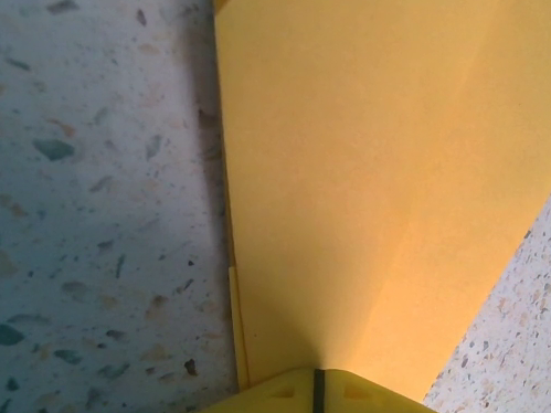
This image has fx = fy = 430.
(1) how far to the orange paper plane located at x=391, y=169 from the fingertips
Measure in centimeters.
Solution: 5.0 cm
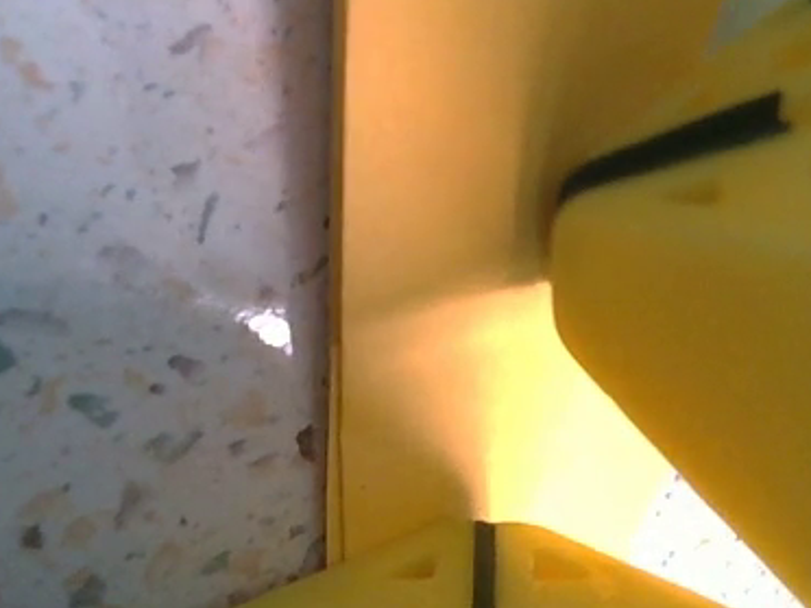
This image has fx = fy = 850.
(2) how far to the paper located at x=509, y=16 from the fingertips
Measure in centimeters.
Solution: 5.8 cm
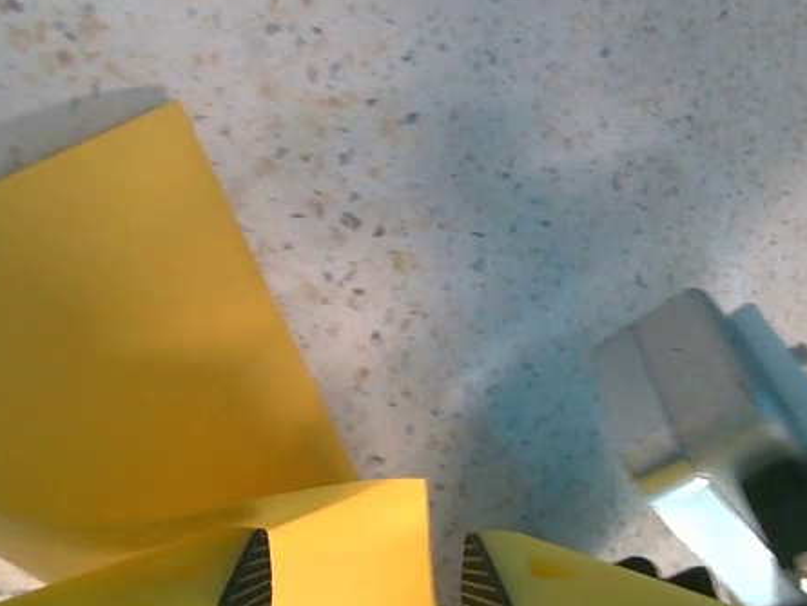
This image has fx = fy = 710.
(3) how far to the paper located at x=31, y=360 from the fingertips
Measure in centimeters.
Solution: 6.0 cm
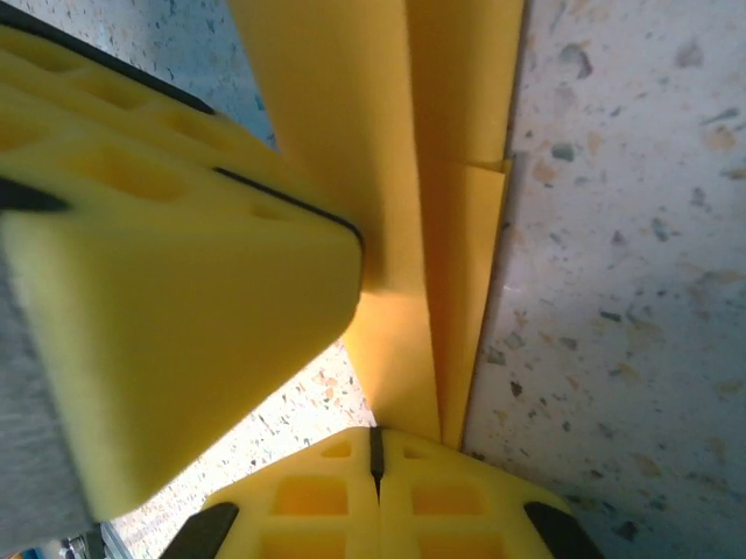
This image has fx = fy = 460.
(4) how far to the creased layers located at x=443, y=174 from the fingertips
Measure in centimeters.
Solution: 5.8 cm
